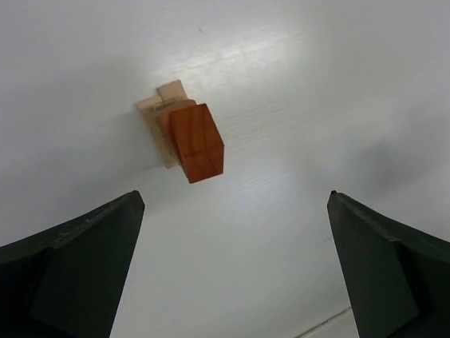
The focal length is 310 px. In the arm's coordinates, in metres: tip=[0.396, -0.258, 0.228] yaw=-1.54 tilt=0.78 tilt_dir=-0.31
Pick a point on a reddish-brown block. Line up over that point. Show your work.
Reddish-brown block: pixel (198, 142)
Going straight down, the gripper lands at: (197, 164)
Gap right in the image ~ 0.002 m
Gap up in the image ~ 0.017 m
Image right, in the arm's axes = (cos(yaw), sin(yaw)) = (cos(-1.54), sin(-1.54)) = (0.031, -1.000)
Image up, in the arm's axes = (-sin(yaw), cos(yaw)) = (1.000, 0.031)
Move = gap right * image right + gap up * image up = 0.002 * (0.031, -1.000) + 0.017 * (1.000, 0.031) = (0.017, -0.001) m
New position = tip + move = (0.396, -0.258) + (0.017, -0.001) = (0.413, -0.259) m
Length of the move = sqrt(0.017**2 + (-0.001)**2) = 0.017 m
Already lined up (within 0.02 m)? 0.017 < 0.02, so yes
